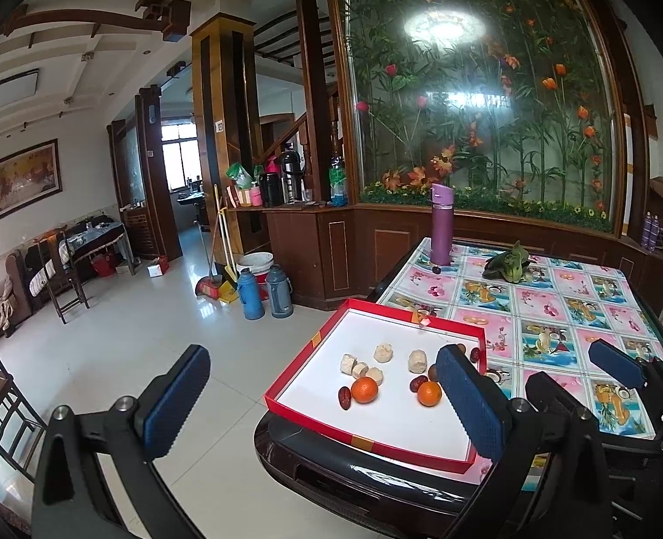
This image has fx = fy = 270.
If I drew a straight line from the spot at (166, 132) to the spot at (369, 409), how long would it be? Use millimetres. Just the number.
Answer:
5940
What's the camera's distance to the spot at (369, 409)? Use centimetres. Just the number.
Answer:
30.4
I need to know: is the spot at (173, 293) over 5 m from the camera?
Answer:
nope
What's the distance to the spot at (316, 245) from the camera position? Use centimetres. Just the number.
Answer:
172.3
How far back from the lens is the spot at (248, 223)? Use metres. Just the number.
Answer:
2.197
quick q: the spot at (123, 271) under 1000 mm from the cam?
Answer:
nope
